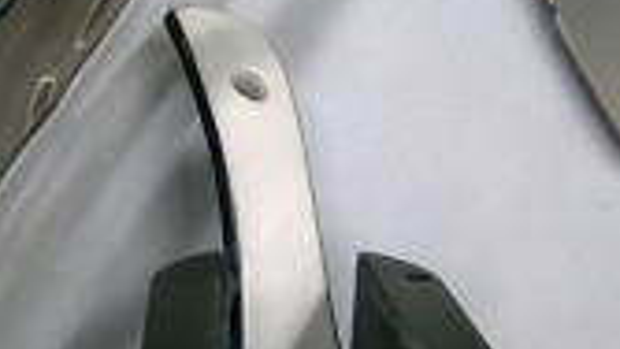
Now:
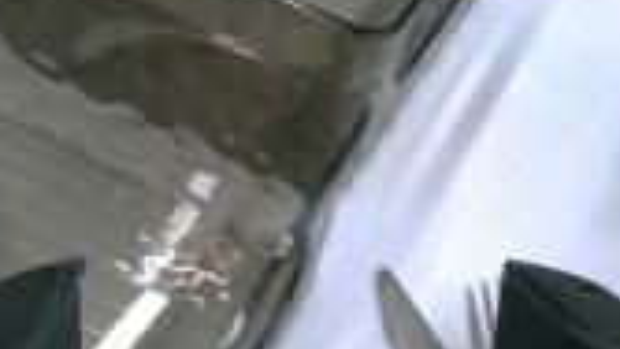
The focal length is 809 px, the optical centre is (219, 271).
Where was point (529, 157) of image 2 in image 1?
out of view
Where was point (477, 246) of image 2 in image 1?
out of view
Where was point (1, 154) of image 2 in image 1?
out of view
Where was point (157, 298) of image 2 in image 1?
out of view
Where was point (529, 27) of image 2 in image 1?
out of view
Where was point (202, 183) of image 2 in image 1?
out of view
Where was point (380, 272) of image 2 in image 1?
out of view
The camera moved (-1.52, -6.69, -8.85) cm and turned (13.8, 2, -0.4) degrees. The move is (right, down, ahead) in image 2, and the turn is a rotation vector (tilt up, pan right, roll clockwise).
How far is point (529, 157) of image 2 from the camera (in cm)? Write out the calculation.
In image 1: out of view, so can't triangulate
Estimated depth: about 30.1 cm
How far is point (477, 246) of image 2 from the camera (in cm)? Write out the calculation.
In image 1: out of view, so can't triangulate
Estimated depth: about 27.8 cm
